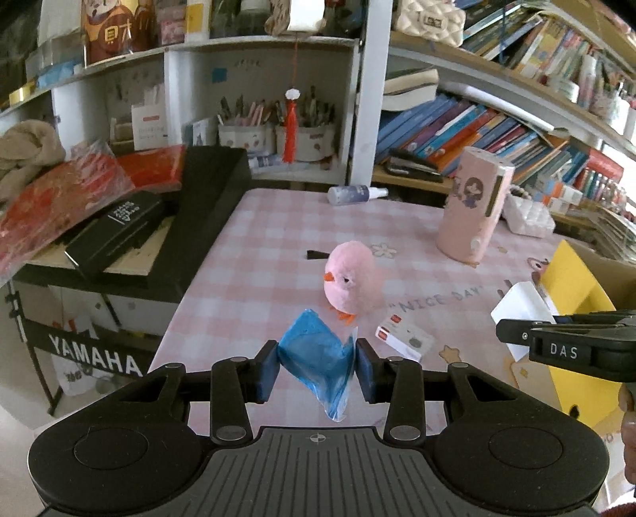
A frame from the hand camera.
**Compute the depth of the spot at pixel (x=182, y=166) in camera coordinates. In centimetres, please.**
about 47.5 cm

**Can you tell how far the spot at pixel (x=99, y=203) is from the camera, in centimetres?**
about 38.0 cm

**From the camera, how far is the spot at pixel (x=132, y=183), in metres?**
about 0.408 m

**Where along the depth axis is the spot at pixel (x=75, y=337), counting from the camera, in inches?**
about 25.4 in

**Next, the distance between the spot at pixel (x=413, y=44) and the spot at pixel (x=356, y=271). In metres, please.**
about 0.439 m

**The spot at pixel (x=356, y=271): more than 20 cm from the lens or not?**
yes

